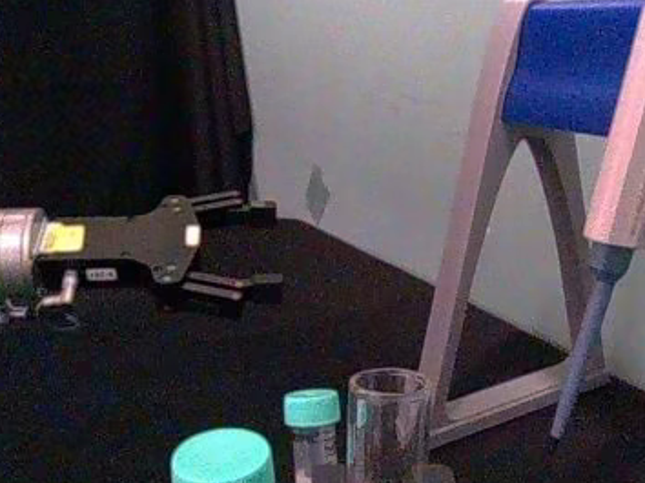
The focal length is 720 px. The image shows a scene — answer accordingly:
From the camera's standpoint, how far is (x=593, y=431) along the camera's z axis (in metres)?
0.47

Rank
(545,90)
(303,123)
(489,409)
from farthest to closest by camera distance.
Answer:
(303,123)
(489,409)
(545,90)

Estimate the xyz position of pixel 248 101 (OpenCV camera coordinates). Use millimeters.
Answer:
(-109, -209, 1083)

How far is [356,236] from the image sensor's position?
0.88 metres

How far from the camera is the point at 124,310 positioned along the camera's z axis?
723 mm

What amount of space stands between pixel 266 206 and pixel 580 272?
0.22 metres

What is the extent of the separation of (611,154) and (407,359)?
31.3cm

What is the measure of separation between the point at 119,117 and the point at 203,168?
0.14m

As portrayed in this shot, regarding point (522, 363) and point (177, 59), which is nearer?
point (522, 363)

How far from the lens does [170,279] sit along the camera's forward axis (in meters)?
0.43

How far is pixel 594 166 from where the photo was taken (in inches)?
20.06

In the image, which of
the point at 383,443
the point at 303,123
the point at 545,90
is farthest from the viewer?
the point at 303,123

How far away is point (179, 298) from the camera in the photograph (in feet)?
1.45

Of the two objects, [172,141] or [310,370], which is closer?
[310,370]

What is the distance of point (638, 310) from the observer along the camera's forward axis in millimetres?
508

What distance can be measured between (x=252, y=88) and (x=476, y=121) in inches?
26.89

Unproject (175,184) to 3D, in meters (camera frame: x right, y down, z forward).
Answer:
(-0.224, -0.086, 1.112)

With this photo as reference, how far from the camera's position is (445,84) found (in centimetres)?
66.6

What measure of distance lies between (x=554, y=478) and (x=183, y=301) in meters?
0.25

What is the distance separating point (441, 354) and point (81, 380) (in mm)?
302

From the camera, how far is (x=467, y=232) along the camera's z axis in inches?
16.99

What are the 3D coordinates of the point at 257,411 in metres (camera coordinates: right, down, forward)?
(-0.047, 0.123, 0.521)

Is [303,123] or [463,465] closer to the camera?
[463,465]
